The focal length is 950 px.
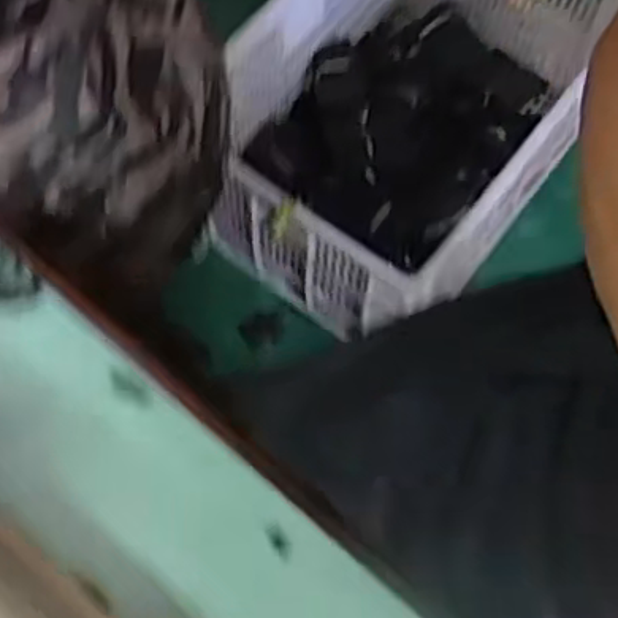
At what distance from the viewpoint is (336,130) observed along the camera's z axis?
1393 mm

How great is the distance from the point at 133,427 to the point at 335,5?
0.91m

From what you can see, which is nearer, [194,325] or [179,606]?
[179,606]

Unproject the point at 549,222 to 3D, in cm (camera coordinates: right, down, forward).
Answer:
(37.3, -13.6, 150.6)

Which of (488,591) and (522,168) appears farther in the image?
(522,168)

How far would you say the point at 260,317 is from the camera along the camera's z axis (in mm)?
1416

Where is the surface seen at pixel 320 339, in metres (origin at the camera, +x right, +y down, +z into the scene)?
(0.017, 0.046, 1.426)

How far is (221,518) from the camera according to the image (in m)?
0.57

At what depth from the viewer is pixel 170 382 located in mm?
607

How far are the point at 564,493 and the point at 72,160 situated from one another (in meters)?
0.45

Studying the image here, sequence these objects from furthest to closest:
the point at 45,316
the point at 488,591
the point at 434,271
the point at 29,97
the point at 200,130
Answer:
the point at 434,271 > the point at 200,130 > the point at 29,97 > the point at 45,316 > the point at 488,591

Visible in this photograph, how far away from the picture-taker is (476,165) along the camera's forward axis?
141.9cm

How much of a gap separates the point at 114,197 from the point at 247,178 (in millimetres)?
430

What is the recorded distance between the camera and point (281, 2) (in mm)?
1268

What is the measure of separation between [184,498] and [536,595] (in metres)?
0.21

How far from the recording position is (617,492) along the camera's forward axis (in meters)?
0.52

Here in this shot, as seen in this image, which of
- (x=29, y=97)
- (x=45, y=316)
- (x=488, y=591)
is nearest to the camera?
(x=488, y=591)

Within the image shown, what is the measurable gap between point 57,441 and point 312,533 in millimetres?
166

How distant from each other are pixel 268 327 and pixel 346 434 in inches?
33.52

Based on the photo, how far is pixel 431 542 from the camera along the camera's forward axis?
0.55 metres

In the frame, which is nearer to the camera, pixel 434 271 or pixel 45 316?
pixel 45 316

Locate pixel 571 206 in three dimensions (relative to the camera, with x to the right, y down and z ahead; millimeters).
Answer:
(409, -161, 1512)

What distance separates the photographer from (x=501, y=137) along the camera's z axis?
55.69 inches
